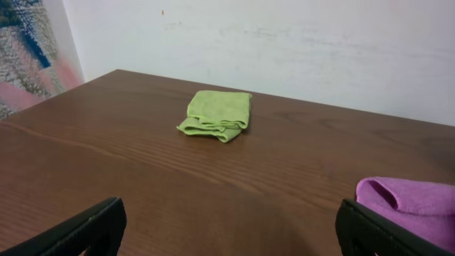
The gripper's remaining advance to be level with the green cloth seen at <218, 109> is 35 centimetres.
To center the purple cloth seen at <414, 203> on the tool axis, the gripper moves 25 centimetres to the right and 15 centimetres down.
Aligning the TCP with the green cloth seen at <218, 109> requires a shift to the left.
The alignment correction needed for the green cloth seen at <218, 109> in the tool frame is 2 centimetres to the left and 9 centimetres down.
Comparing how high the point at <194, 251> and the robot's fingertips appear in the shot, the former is lower.
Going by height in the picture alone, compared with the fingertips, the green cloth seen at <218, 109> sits higher.
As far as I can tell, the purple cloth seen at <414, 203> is 31 centimetres from the camera.
